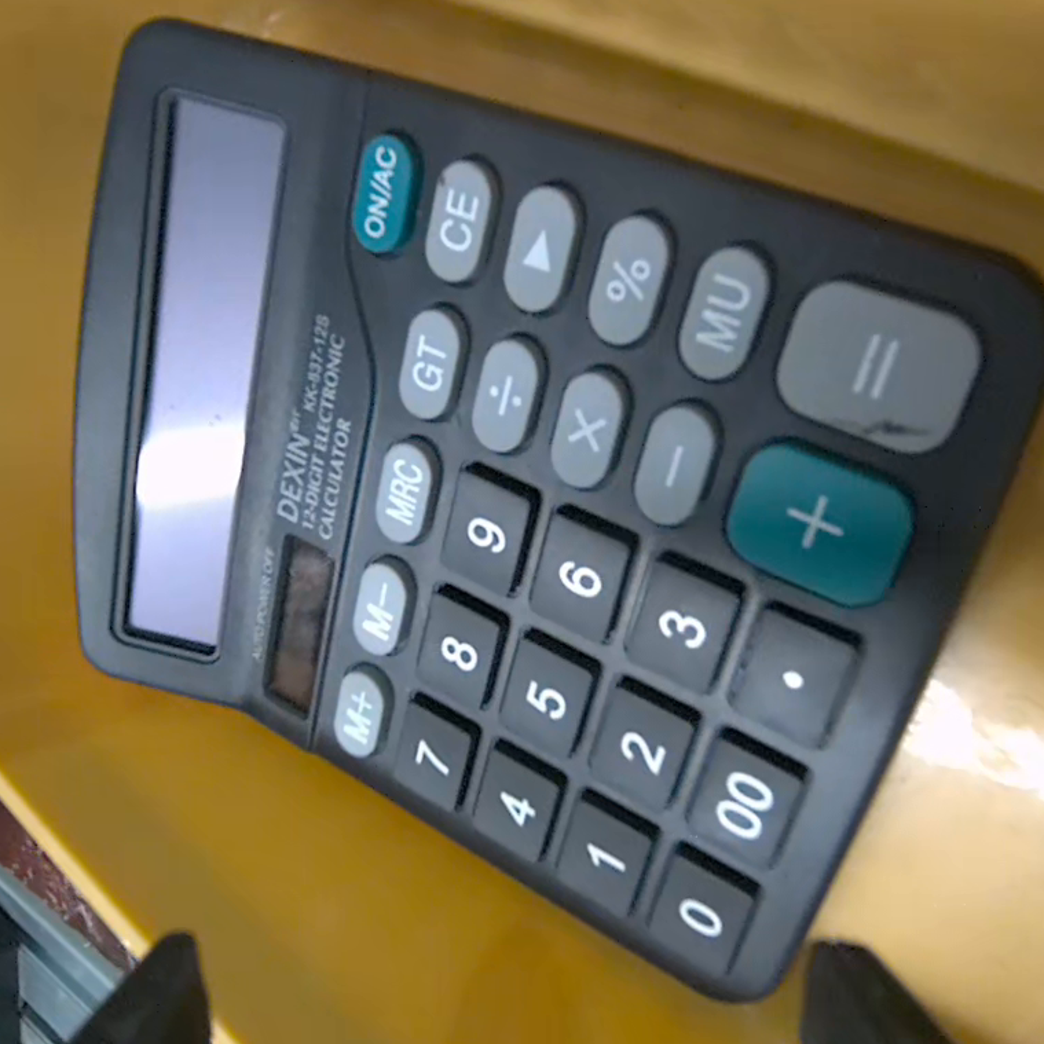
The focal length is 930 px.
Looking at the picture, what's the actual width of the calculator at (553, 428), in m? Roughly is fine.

0.15 meters

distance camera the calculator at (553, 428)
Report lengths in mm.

141 millimeters

